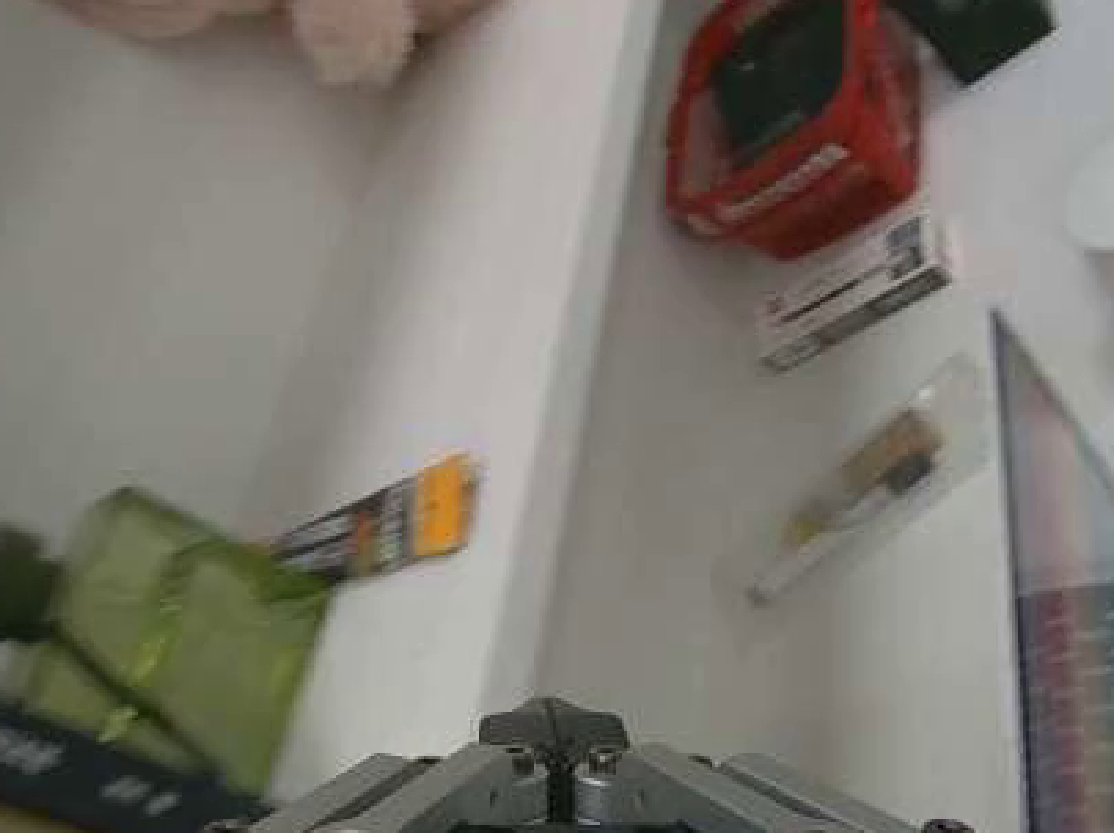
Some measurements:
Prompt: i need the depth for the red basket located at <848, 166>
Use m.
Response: 0.761 m

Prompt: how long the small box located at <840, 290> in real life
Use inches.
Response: 5.8 in

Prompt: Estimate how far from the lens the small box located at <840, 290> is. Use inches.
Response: 30.6 in

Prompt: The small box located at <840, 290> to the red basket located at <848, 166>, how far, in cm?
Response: 8.6 cm

